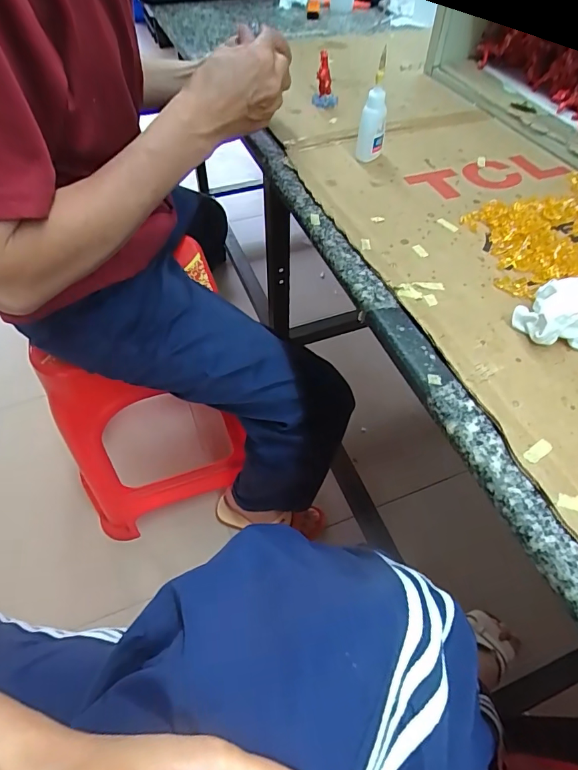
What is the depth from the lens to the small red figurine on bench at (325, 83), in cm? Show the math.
Edge pixels: (326, 50), (317, 107)
Real size parallel to the image plane ≈ 6.8 cm
Size in pixels = √((326 - 317)² + (107 - 50)²) = 58 px
Focal length ≈ 440 px
Distance from the camera = focal length · real size / size in pixels = 440 · 6.8 / 58 = 51.6 cm
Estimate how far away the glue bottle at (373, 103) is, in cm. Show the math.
Edge pixels: (386, 46), (366, 163)
Real size parallel to the image plane ≈ 11.5 cm
Size in pixels = √((386 - 366)² + (163 - 46)²) = 119 px
Distance from the camera = focal length · real size / size in pixels = 440 · 11.5 / 119 = 42.5 cm
